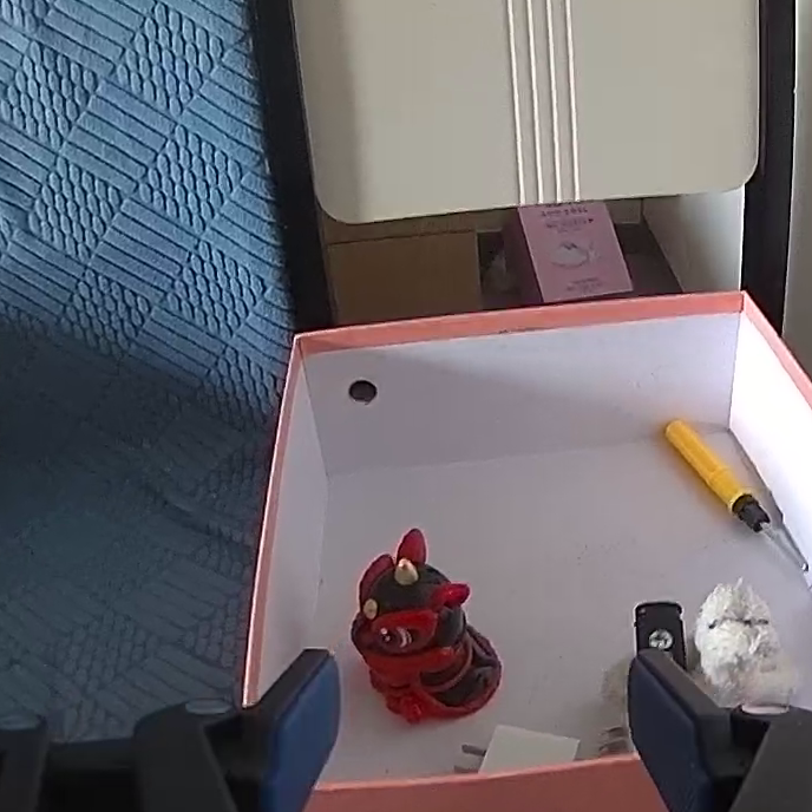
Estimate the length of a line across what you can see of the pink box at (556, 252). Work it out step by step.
Actual size ≈ 19.4 cm
Endpoints: (508, 259), (618, 244)
Apparent size = √((618 − 508)² + (259 − 244)²) = 111 px
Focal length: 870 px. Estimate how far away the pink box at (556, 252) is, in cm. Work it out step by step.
Depth = focal length × actual size ÷ apparent size = 870 × 19.4 ÷ 111 = 152.1 cm
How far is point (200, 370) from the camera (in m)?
0.612
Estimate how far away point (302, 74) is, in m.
0.493
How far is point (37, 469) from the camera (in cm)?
65.3
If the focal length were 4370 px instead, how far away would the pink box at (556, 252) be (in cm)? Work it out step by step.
Depth = focal length × actual size ÷ apparent size = 4370 × 19.4 ÷ 111 = 763.8 cm
